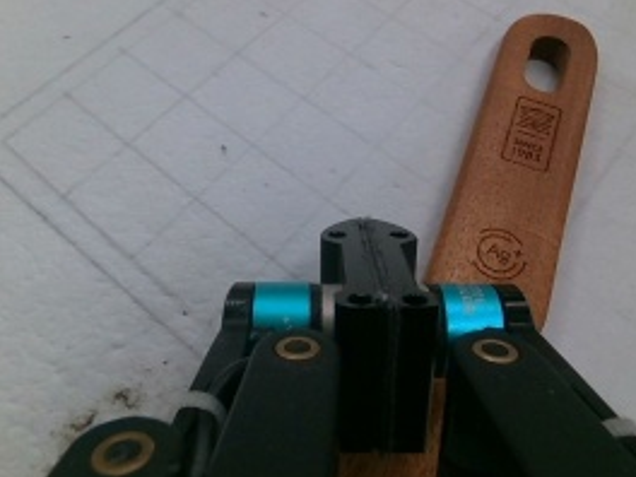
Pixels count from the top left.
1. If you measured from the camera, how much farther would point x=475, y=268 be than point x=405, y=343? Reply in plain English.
Approximately 3.6 cm.
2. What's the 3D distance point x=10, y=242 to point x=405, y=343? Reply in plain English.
I'd say 9.4 cm.
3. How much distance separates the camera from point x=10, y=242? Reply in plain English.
I'd estimate 11.7 cm.
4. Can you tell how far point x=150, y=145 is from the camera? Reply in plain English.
Approximately 12.9 cm.
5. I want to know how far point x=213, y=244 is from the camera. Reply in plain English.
11.8 cm.
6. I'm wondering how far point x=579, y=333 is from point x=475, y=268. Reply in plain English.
Roughly 2.7 cm in a straight line.
